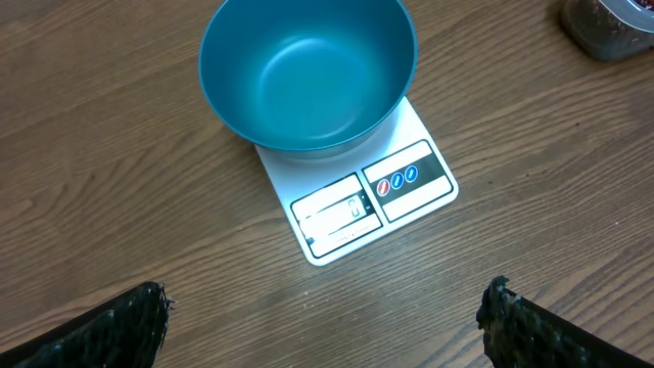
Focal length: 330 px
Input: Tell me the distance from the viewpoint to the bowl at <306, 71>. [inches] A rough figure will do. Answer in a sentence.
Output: In camera coordinates, the bowl at <306, 71> has a depth of 12 inches.
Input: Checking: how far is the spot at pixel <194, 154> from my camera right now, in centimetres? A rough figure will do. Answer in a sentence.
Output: The spot at pixel <194, 154> appears at a camera distance of 35 centimetres.
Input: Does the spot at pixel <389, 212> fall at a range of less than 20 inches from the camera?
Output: Yes.
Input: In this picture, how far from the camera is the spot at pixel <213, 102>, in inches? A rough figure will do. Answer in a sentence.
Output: The camera is separated from the spot at pixel <213, 102> by 10 inches.
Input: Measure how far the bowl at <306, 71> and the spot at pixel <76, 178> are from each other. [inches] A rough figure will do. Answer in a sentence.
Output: The distance from the bowl at <306, 71> to the spot at pixel <76, 178> is 11 inches.
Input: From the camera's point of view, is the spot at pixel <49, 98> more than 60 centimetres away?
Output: No.
